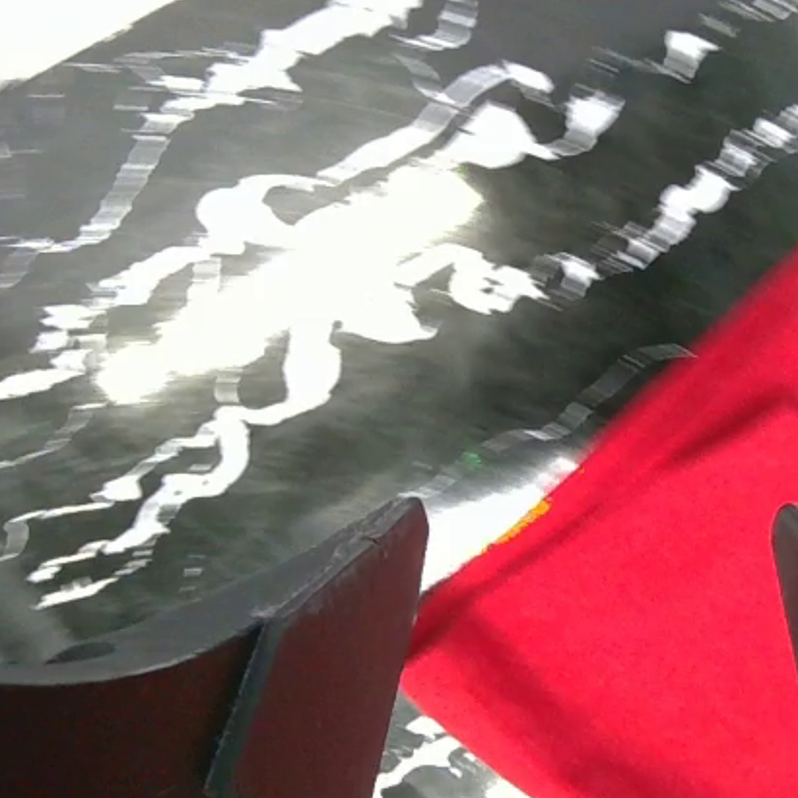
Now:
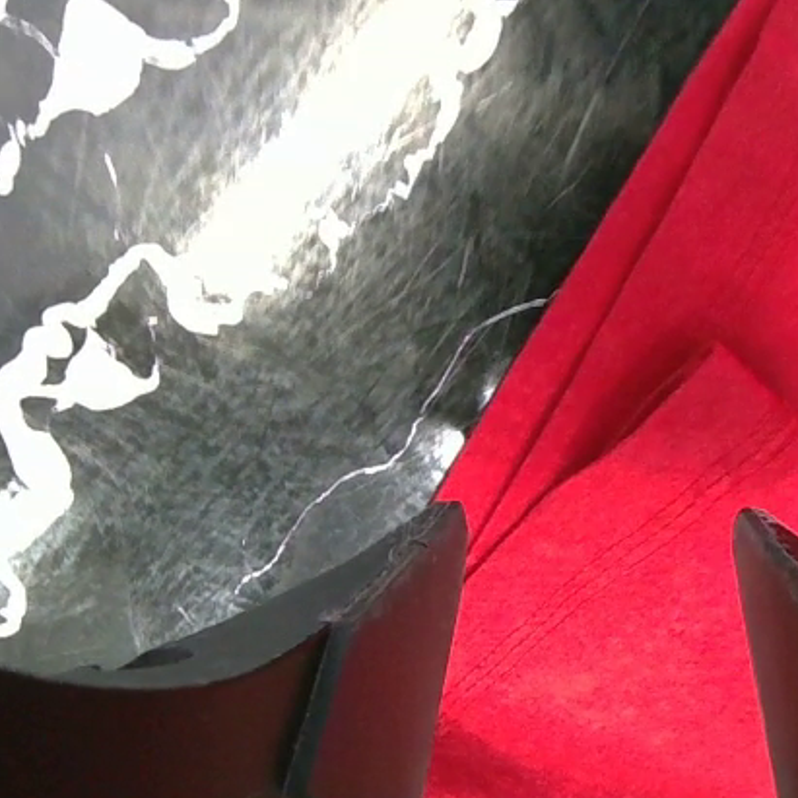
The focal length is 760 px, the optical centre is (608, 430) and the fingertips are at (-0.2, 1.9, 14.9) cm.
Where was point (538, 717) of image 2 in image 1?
[584, 661]
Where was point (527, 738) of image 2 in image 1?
[570, 677]
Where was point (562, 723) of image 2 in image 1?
[598, 670]
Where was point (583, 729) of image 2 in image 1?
[614, 680]
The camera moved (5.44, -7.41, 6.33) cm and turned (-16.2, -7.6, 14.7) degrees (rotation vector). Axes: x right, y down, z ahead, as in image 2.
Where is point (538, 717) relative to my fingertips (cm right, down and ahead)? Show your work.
Match in image 1: (584, 661)
Lens distortion: small
Without the rotation = (584, 661) rotated by (16.2, 7.6, -14.7) degrees = (714, 428)
Parallax in y = 428 - 717 = -289 px
Pixels from centre = 428 - 430 = -2 px
Depth = (focal length * move down - pixels from centre * move ahead) / parallax = (760 * (-7.41) - (-2) * 6.33) / (-289) = (-5631.6 - (-12.66)) / (-289) = -5618.94 / (-289) = 19.4 cm
Right of the camera = (x - centre x) * depth / focal length = (538 - 608) * 19.4 / 760 = -1.8 cm
Down from the camera = (y - centre y) * depth / focal length = (717 - 430) * 19.4 / 760 = 7.3 cm
From the fingertips = (right, down, depth) - fingertips = (-1.8, 7.3, 19.4) - (-0.2, 1.9, 14.9) = (-1.6, 5.4, 4.5) cm
Between the fingers? no
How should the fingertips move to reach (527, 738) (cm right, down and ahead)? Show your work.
Match in image 1: (570, 677)
Lens distortion: small
Without the rotation = (570, 677) rotated by (16.2, 7.6, -14.7) degrees = (704, 446)
Parallax in y = 446 - 738 = -292 px
Pixels from centre = 446 - 430 = 16 px
Depth = (focal length * move down - pixels from centre * move ahead) / parallax = (760 * (-7.41) - 16 * 6.33) / (-292) = (-5631.6 - 101.28) / (-292) = -5732.88 / (-292) = 19.6 cm
Right of the camera = (x - centre x) * depth / focal length = (527 - 608) * 19.6 / 760 = -2.1 cm
Down from the camera = (y - centre y) * depth / focal length = (738 - 430) * 19.6 / 760 = 7.9 cm
From the fingertips = (right, down, depth) - fingertips = (-2.1, 7.9, 19.6) - (-0.2, 1.9, 14.9) = (-1.9, 6.0, 4.7) cm
Between the fingers? no
